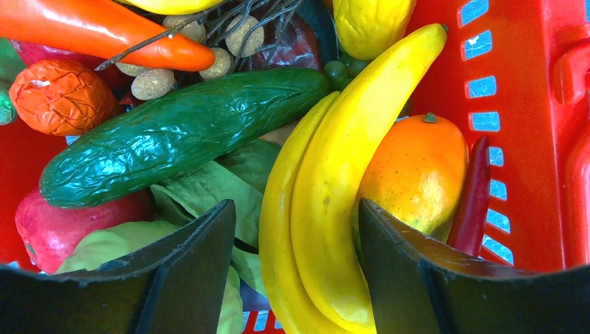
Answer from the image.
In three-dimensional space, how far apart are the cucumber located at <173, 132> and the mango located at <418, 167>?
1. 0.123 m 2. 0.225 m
1.
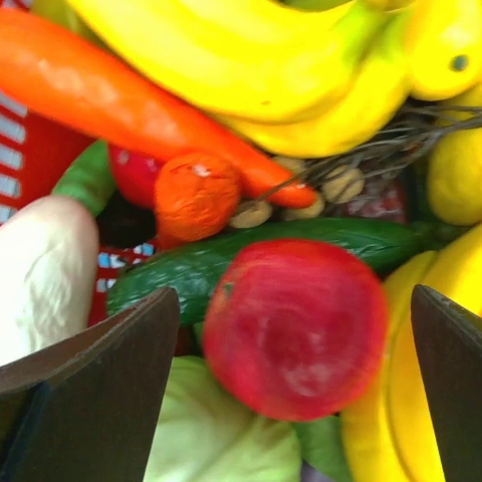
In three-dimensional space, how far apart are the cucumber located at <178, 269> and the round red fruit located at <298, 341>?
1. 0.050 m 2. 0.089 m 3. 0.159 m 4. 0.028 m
2.
